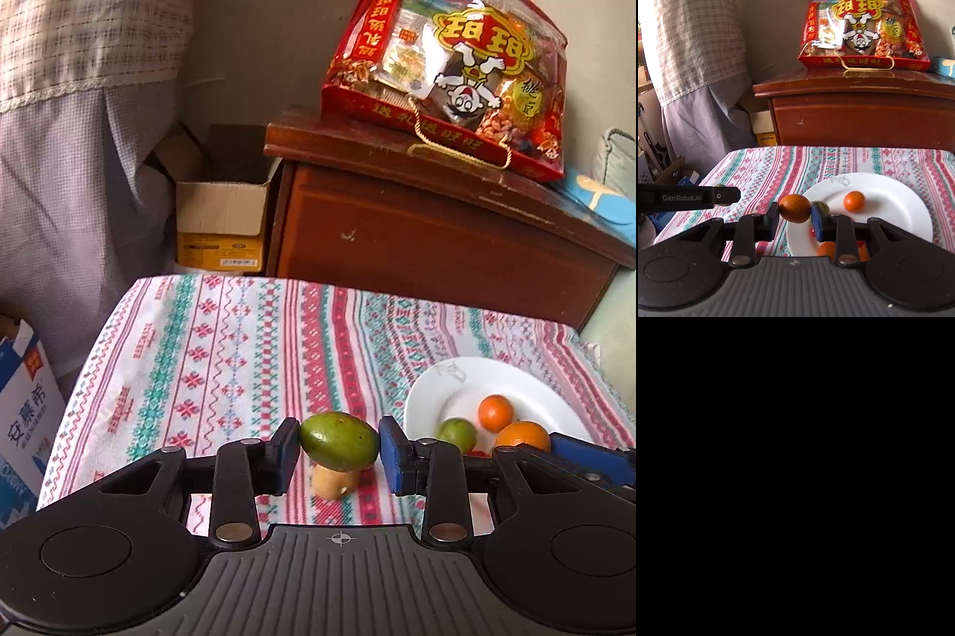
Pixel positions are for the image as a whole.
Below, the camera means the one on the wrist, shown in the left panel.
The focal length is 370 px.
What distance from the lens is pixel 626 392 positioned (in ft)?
1.159

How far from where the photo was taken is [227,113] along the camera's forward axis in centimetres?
64.6

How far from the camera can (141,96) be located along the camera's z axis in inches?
14.13

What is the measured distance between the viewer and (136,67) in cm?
32.4

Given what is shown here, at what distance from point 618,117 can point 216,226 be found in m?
0.927

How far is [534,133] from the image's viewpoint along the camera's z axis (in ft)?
1.476

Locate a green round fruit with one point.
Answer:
[456, 434]

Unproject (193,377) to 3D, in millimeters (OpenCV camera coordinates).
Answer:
(-99, 46, 274)

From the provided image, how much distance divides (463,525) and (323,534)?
28 mm

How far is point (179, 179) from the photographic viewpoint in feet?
1.553

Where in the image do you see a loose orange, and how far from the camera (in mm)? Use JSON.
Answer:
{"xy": [496, 412], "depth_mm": 266}

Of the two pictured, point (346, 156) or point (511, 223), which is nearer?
point (346, 156)

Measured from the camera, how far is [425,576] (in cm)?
4.6

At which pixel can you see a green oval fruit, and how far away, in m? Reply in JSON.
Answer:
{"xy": [340, 442], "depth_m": 0.133}

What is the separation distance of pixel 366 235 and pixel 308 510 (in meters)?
0.265

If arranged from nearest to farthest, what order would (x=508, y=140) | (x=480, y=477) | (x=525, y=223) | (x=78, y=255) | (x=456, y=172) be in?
(x=480, y=477) → (x=456, y=172) → (x=525, y=223) → (x=78, y=255) → (x=508, y=140)

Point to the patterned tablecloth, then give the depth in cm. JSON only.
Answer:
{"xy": [224, 353], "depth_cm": 30.1}

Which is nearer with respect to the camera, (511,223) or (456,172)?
(456,172)

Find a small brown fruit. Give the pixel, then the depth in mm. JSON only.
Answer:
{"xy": [335, 482], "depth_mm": 204}

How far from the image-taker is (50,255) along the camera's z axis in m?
0.378

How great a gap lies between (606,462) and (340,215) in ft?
1.009

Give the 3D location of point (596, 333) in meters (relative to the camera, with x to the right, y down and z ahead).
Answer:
(0.413, 0.017, 0.429)
